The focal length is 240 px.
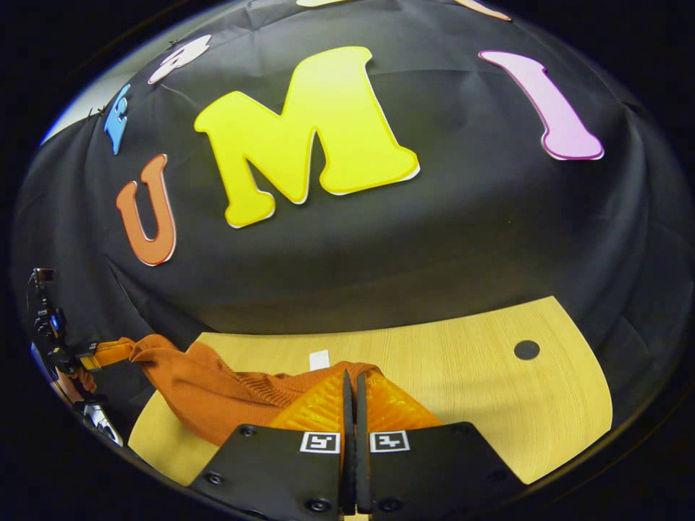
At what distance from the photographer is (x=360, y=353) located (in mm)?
472

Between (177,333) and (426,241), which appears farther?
(177,333)

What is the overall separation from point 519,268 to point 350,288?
34.5 centimetres

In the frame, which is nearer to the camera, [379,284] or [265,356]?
[379,284]

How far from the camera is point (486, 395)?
27.2 centimetres

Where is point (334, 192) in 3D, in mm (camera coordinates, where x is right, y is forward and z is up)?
(-21, 346, 119)

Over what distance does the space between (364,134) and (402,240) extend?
200 millimetres

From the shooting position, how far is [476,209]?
1.049ft

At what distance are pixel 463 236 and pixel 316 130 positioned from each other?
30.4 centimetres

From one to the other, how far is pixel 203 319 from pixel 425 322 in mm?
662

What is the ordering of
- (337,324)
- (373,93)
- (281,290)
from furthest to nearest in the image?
(337,324) → (281,290) → (373,93)

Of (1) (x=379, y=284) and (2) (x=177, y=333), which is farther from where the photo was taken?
(2) (x=177, y=333)

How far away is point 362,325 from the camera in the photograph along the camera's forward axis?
0.523 m

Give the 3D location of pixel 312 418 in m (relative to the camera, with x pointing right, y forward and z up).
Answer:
(-0.016, 0.077, -0.077)

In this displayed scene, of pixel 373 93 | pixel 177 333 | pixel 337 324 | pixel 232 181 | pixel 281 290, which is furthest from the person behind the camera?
pixel 177 333

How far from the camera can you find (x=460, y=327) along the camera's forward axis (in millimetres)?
448

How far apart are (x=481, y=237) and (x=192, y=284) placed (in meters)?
0.667

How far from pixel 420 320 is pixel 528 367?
272 mm

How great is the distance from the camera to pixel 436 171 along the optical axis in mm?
303

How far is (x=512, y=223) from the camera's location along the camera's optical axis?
0.320 m

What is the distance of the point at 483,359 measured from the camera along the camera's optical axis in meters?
0.347

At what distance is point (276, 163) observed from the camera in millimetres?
334

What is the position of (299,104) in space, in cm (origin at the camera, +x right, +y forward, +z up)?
(-7.7, 28.1, 27.9)
